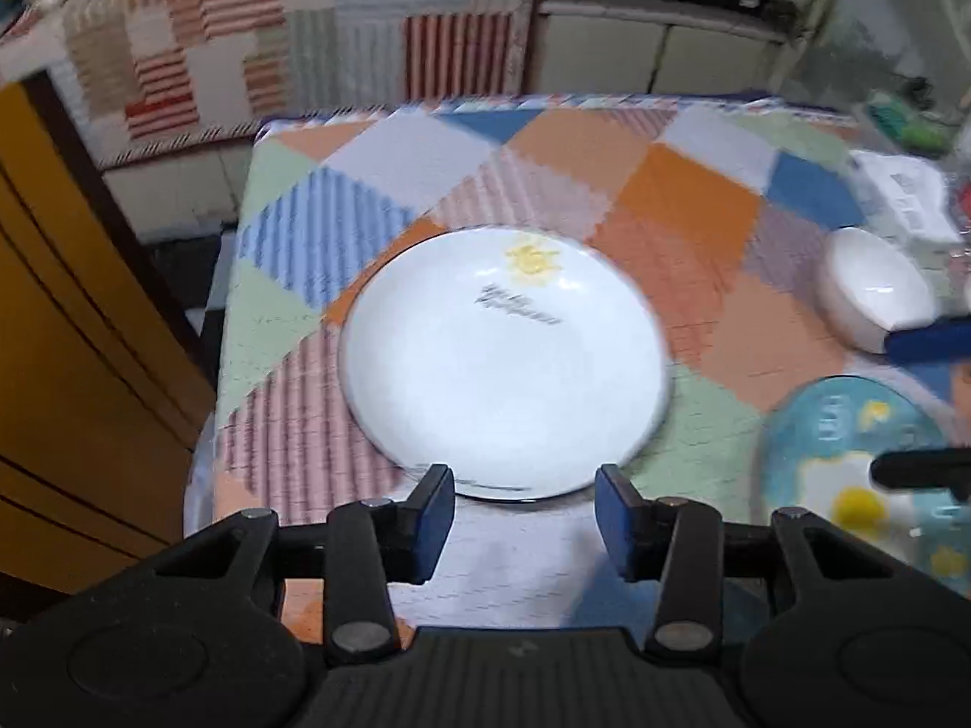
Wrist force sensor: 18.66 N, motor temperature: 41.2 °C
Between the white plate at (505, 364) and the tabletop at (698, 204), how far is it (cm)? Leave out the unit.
26.0
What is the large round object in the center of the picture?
A white plate
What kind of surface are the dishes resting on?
They rest on a table covered with a multicolored patchwork-patterned cloth.
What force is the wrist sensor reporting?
18.66 N
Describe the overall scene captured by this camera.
A black gripper with two blue-tipped fingers reaches toward a table covered in a colorful patchwork-patterned cloth. A large pale plate with a small sun design sits in the middle, with a flower-patterned teal item and a white cup to the right. Part of another dark gripper or arm shows at the right edge, and a wooden panel stands on the left.
